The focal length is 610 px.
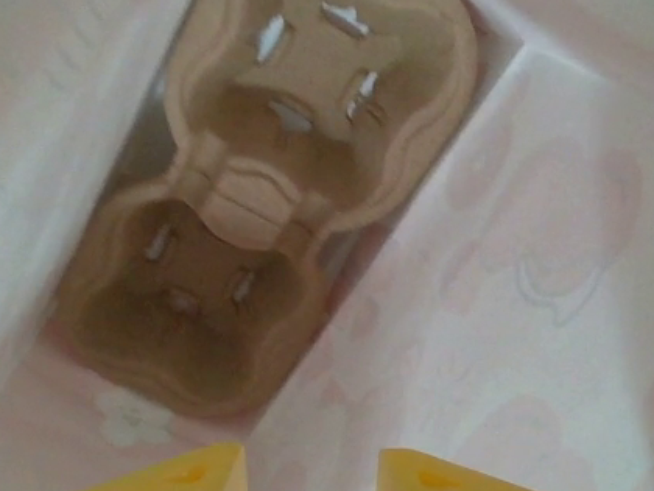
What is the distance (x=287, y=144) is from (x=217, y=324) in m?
0.108

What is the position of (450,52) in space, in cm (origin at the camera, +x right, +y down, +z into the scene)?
(4.6, -7.2, 22.7)

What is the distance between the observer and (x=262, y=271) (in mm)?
300

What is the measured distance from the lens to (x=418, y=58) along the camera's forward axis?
0.789 feet

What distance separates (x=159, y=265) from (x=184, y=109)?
3.81 inches

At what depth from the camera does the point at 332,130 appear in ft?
0.893

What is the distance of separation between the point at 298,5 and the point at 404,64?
0.049 meters

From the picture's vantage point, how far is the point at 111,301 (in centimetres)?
30.1

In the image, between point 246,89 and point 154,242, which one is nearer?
point 246,89

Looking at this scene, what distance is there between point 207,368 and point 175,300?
0.125 feet

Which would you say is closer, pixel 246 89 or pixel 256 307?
pixel 246 89

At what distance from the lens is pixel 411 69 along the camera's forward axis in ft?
0.802

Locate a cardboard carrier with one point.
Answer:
[276, 180]

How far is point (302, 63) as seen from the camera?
26.0 cm

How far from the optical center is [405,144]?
23.5 centimetres

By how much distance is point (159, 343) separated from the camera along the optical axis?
0.301 meters

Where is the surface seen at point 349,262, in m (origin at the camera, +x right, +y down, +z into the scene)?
(0.011, 0.008, 0.297)
